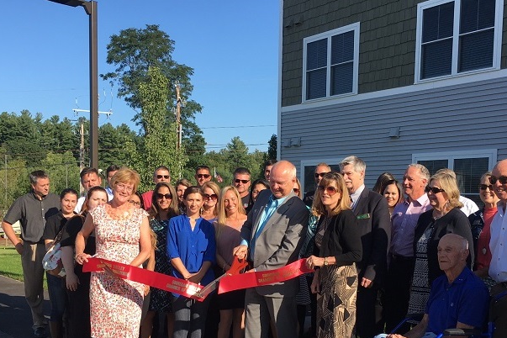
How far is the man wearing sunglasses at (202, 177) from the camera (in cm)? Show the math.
Edges: (201, 165), (201, 186)
Actual span ≈ 28.0 cm
Span in pixels = 186 - 165 = 21 px
Focal length ≈ 570 px
Depth = focal length · actual span / span in pixels = 570 · 28.0 / 21 = 760.0 cm
